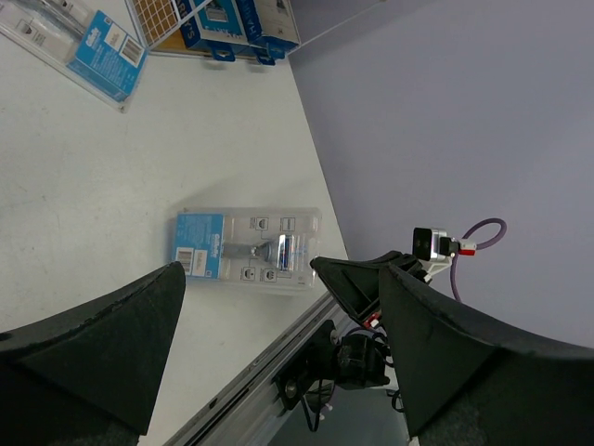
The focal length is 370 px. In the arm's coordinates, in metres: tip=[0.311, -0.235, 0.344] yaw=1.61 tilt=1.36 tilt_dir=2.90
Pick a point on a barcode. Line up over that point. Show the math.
Barcode: pixel (184, 255)
Spot straight below the gripper: (13, 311)
Offset right in the picture ~ 0.158 m
Offset up in the picture ~ 0.086 m
Picture right, in the arm's axes = (cos(yaw), sin(yaw)) = (cos(1.61), sin(1.61)) = (-0.039, 0.999)
Picture up, in the arm's axes = (-sin(yaw), cos(yaw)) = (-0.999, -0.039)
Move = offset right * picture right + offset up * picture up = 0.158 * (-0.039, 0.999) + 0.086 * (-0.999, -0.039) = (-0.092, 0.154) m
New position = tip + move = (0.311, -0.235) + (-0.092, 0.154) = (0.219, -0.081) m
Distance to move = sqrt((-0.092)**2 + 0.154**2) = 0.179 m
Lined up to begin with (within 0.02 m)? 0.179 >= 0.02, so no
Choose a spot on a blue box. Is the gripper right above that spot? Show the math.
Blue box: pixel (109, 58)
Spot straight below the gripper: (13, 311)
Offset right in the picture ~ 0.021 m
Offset up in the picture ~ 0.297 m
Picture right, in the arm's axes = (cos(yaw), sin(yaw)) = (cos(1.61), sin(1.61)) = (-0.039, 0.999)
Picture up, in the arm's axes = (-sin(yaw), cos(yaw)) = (-0.999, -0.039)
Move = offset right * picture right + offset up * picture up = 0.021 * (-0.039, 0.999) + 0.297 * (-0.999, -0.039) = (-0.298, 0.009) m
New position = tip + move = (0.311, -0.235) + (-0.298, 0.009) = (0.013, -0.226) m
Distance to move = sqrt((-0.298)**2 + 0.009**2) = 0.298 m
Lined up (within 0.02 m)? 0.298 >= 0.02, so no
